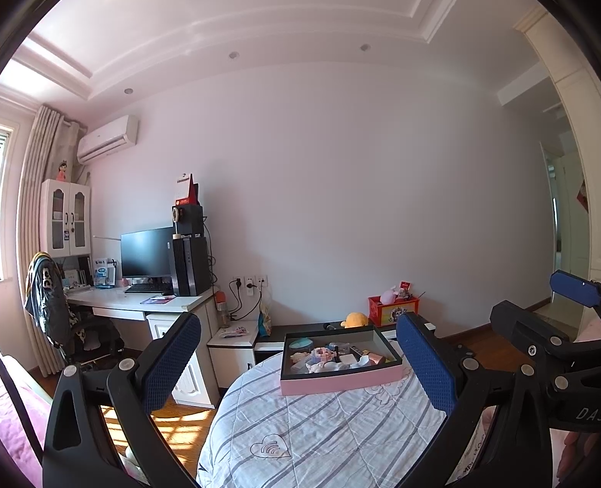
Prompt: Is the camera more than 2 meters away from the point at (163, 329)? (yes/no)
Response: no

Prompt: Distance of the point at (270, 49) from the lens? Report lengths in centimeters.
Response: roughly 143.6 centimeters

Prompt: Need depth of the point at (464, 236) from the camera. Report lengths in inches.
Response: roughly 66.5 inches

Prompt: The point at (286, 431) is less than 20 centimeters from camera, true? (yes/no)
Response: no

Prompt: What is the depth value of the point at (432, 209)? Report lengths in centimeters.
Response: roughly 168.5 centimeters

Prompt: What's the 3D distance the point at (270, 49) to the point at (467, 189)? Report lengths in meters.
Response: roughly 2.066 meters

